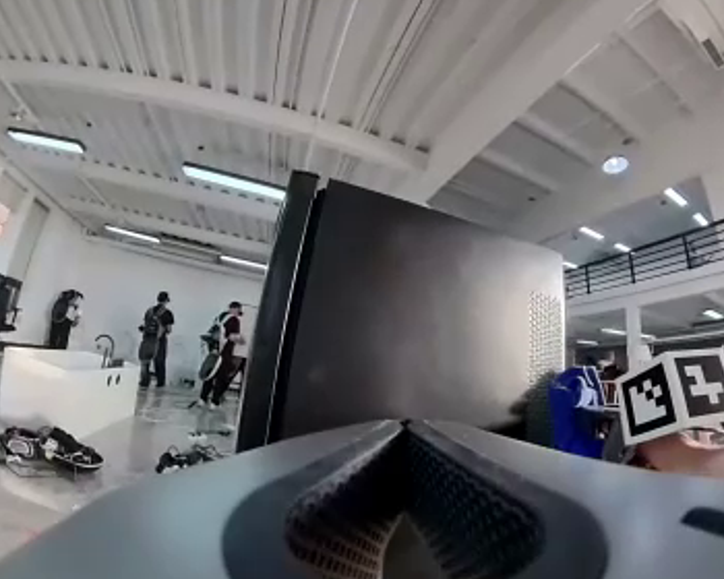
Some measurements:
Give me the range from the camera to the spot at pixel (236, 220).
(A) 2.176 m
(B) 4.571 m
(C) 1.036 m
(D) 9.603 m
B

Which is the closer of the two, the spot at pixel (433, 342) or the spot at pixel (121, 373)?
(A) the spot at pixel (121, 373)
(B) the spot at pixel (433, 342)
B

Let me know the depth of the fridge @ (387, 325).
(A) 0.320 m
(B) 0.167 m
A

If I'm looking through this camera, how far away is the spot at pixel (518, 369)?
(A) 0.358 m
(B) 0.666 m
A

How far is the spot at pixel (429, 408) from where the picture was taken?
(A) 0.577 m
(B) 1.920 m
(C) 1.053 m
(D) 0.316 m
D

